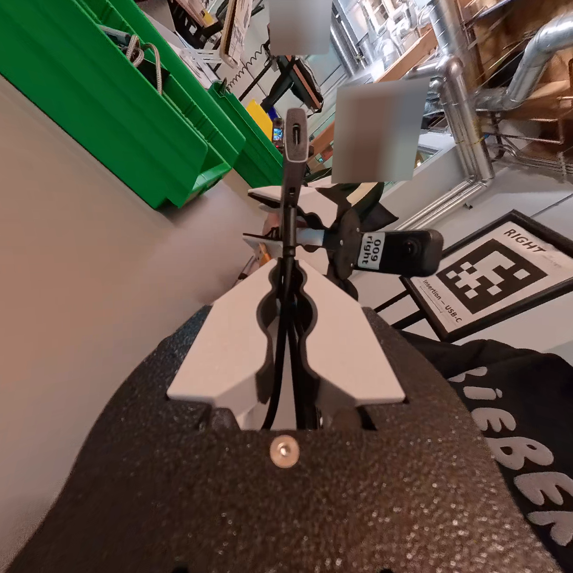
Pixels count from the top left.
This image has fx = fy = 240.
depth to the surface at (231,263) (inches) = 14
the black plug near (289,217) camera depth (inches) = 5
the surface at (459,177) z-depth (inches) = 142
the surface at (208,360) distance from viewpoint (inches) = 3
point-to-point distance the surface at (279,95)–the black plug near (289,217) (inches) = 115
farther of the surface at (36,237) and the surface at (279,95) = surface at (279,95)
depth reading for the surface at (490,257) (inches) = 23
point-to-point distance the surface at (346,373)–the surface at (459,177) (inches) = 184
